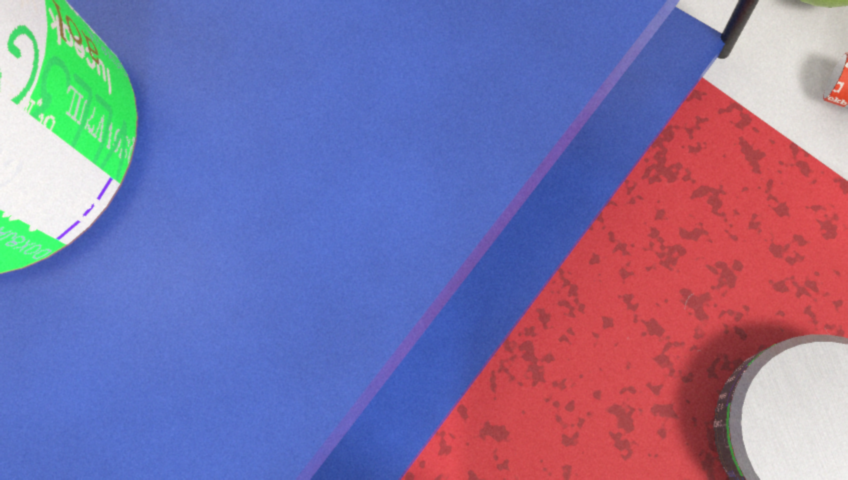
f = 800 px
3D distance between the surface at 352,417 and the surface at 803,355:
24 cm.
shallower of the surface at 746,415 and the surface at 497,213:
The surface at 497,213.
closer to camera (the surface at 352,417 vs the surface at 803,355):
The surface at 352,417.
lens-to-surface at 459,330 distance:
39 cm.
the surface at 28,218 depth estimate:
18 cm.
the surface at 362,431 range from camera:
38 cm.
